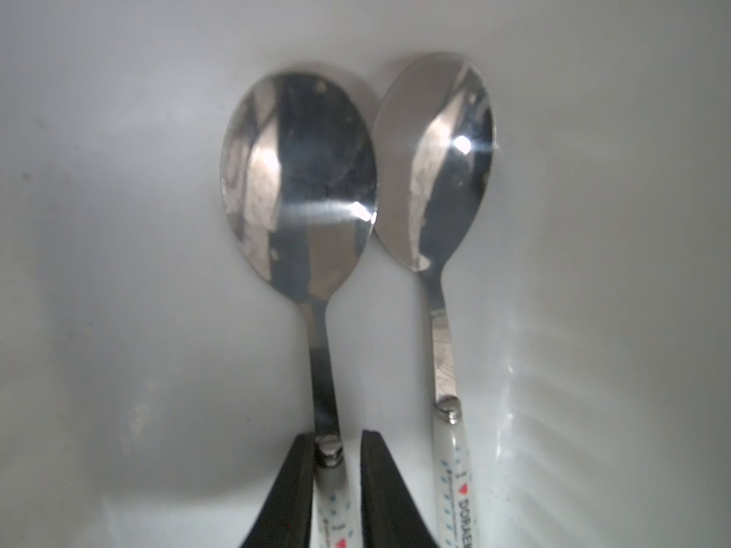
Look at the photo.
Query: you're the gripper. is the white printed handle located at (455,495) less than 89 millimetres from your fingertips? (Y/N)
Result: Y.
Query: What distance is the silver spoon located at (434,122) from the camera at?
Result: Approximately 75 millimetres.
Query: In the gripper's own coordinates, how far up or down is the silver spoon located at (434,122) from its approach axis?
Result: 85 millimetres up in the tool frame.
Query: Would the gripper have to move left or right to meet the silver spoon located at (434,122)?
Result: Pretty sure it's right.
